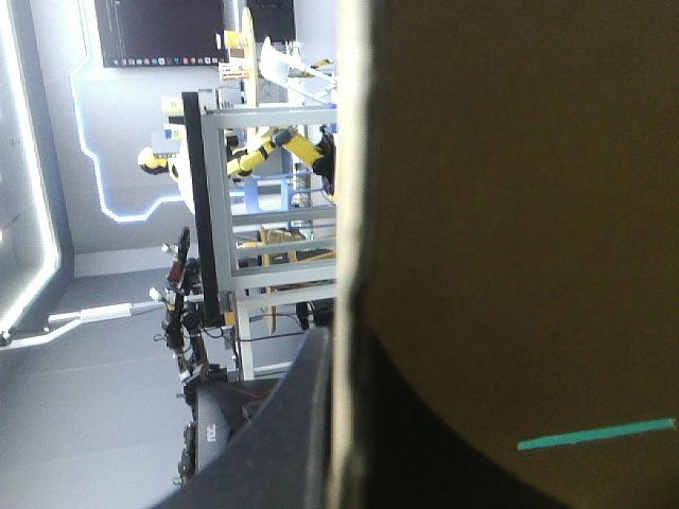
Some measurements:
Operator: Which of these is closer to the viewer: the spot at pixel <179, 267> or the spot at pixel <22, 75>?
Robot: the spot at pixel <179, 267>
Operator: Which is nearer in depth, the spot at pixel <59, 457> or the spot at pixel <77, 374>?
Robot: the spot at pixel <59, 457>
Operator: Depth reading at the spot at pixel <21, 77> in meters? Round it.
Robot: 5.1 metres
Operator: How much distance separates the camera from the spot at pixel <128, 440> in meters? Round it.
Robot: 4.0 metres
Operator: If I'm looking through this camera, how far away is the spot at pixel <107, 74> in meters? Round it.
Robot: 5.6 metres
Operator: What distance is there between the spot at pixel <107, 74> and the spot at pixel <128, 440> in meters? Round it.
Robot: 3.7 metres
